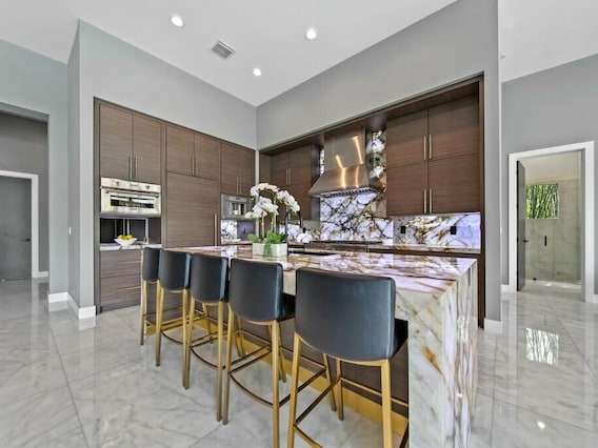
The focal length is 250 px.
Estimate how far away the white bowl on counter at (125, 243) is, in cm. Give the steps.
Edges: (114, 240), (136, 240)
Physical size ≈ 28.5 cm
Apparent size = 136 − 114 = 22 px
Distance = focal length × physical size / apparent size = 250 × 28.5 / 22 = 323.9 cm
